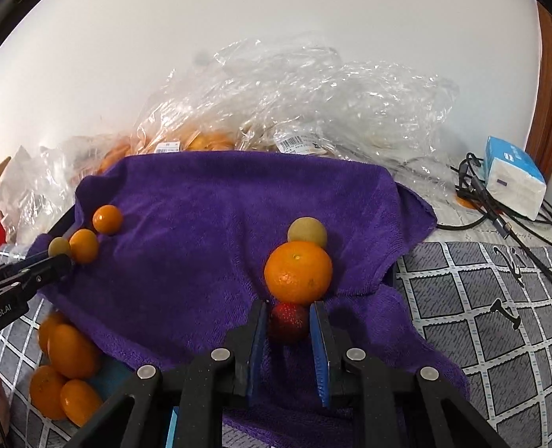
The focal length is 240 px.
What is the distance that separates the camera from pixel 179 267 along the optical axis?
6.72 inches

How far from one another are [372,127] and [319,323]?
0.263m

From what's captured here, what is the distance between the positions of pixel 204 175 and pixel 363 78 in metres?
0.216

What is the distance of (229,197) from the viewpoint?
232 millimetres

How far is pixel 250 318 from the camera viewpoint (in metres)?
0.099

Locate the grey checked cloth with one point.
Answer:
(500, 313)

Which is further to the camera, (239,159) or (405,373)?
(239,159)

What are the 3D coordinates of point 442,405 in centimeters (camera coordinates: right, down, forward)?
(5.0, 5.3, 4.5)

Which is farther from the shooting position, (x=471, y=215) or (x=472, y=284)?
(x=471, y=215)

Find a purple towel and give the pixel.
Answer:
[212, 214]

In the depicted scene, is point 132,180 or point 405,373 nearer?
point 405,373

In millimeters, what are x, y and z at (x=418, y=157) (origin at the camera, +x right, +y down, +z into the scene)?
(174, -86, 258)

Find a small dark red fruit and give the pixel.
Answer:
(289, 322)

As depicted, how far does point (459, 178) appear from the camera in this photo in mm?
248

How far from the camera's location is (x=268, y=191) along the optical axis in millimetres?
231

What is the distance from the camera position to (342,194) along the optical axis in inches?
8.08

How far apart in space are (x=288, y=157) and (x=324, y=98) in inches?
4.32

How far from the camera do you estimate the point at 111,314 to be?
14.1 cm

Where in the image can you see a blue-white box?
(513, 183)

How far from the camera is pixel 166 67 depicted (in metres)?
0.315

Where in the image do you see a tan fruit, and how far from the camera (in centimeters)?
[306, 232], 15.7 centimeters

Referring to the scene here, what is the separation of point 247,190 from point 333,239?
10.2 centimetres

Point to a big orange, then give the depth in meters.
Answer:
[297, 272], 0.128 meters
